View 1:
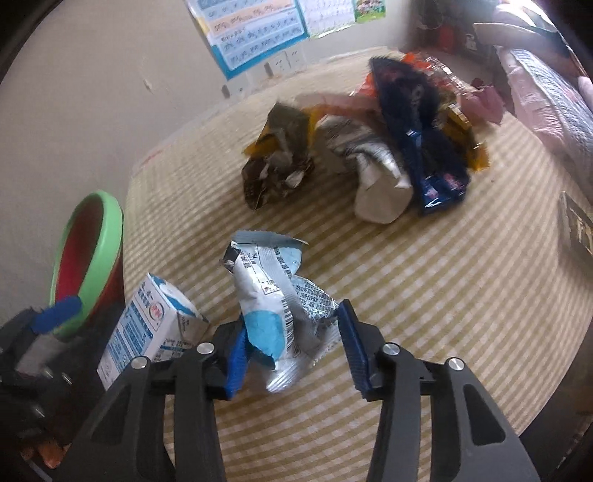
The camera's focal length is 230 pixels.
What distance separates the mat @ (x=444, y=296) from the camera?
12.1 centimetres.

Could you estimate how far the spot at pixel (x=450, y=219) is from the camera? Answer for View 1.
14.0 centimetres.

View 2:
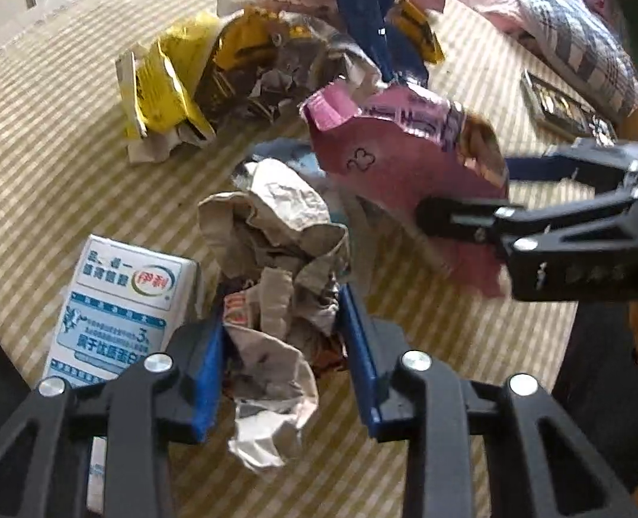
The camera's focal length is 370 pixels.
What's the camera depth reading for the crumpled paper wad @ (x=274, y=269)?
10.3 centimetres.

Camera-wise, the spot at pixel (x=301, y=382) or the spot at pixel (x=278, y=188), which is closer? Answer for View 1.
The spot at pixel (x=301, y=382).

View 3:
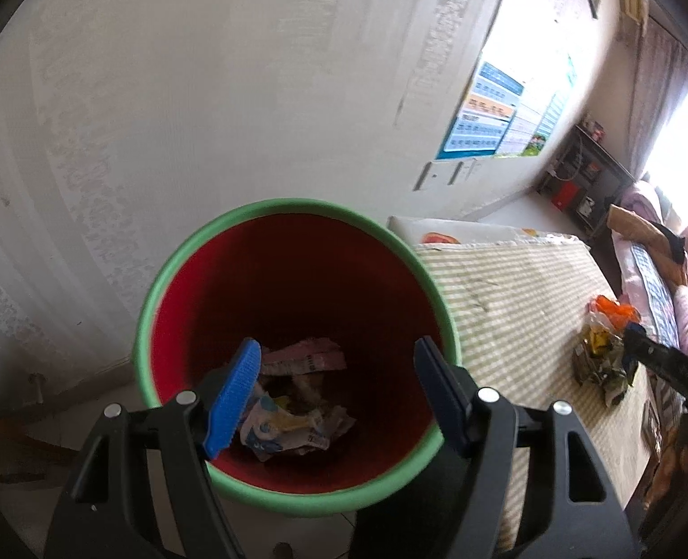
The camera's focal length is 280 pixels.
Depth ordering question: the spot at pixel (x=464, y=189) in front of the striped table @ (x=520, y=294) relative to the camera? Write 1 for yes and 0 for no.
0

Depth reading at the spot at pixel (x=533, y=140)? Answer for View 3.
96.2 centimetres.

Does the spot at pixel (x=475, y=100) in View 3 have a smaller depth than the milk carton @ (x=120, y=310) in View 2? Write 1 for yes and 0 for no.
0

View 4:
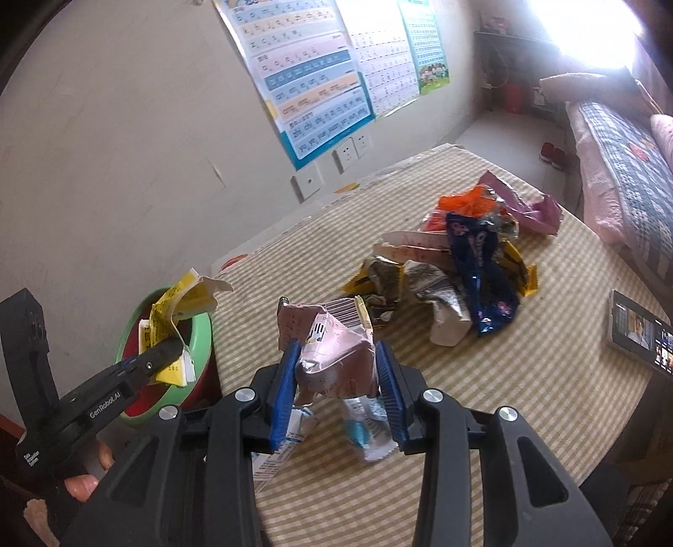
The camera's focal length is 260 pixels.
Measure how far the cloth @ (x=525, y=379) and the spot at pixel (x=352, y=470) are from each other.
17.7 centimetres.

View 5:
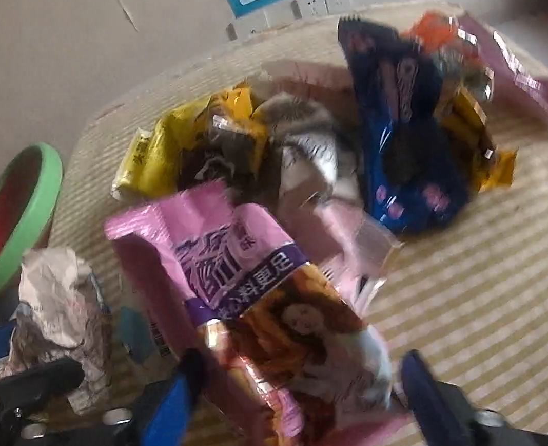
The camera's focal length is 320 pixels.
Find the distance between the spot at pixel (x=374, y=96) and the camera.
15.0 centimetres.

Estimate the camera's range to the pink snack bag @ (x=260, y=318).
9.0 centimetres.

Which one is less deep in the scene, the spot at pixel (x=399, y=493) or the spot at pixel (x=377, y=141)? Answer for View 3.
The spot at pixel (x=399, y=493).

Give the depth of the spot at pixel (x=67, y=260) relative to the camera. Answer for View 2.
15.5 centimetres.

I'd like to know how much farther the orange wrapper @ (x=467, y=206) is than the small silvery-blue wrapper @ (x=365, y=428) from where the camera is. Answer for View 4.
7.5 centimetres.

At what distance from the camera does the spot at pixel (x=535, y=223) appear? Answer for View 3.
146.4 centimetres.

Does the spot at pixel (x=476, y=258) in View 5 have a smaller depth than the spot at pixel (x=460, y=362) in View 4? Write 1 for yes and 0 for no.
1

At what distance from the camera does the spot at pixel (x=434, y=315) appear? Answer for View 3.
22.1 centimetres.

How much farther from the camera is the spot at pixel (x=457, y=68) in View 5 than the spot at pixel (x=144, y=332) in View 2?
4.0 centimetres.

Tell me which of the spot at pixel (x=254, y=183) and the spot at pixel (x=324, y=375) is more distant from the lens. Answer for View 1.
The spot at pixel (x=254, y=183).

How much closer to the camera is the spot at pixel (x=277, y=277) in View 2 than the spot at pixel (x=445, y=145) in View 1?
3.7 centimetres.

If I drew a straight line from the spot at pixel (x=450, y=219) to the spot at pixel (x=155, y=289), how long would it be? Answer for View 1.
21.5 centimetres.

